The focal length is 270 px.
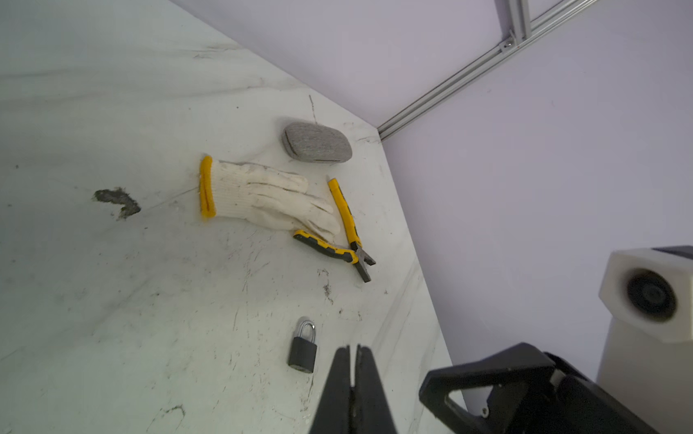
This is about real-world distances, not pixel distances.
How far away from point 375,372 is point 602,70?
73.6 cm

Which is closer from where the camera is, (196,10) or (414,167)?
(196,10)

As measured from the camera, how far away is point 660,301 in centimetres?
11.8

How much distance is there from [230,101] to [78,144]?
183 millimetres

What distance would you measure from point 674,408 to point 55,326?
34.1 centimetres

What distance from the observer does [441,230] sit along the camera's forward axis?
718 millimetres

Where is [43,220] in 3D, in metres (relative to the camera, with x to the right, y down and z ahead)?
(-0.214, 0.002, 0.202)

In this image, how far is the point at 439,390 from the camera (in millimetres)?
143

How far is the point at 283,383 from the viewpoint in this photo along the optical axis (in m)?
0.30

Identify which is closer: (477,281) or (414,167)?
(477,281)

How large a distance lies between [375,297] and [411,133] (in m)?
0.48

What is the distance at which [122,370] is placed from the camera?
0.21m

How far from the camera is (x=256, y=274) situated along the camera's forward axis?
12.55 inches

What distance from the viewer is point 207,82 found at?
1.176ft

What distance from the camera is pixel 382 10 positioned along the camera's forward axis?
0.47 meters

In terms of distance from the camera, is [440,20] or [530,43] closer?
[440,20]

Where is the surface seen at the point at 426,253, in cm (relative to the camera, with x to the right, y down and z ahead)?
(21.6, 9.0, 74.2)

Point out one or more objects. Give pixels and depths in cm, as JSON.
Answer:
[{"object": "grey oval case", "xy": [317, 142], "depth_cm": 44.0}, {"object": "white glove", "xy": [262, 195], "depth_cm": 34.5}]
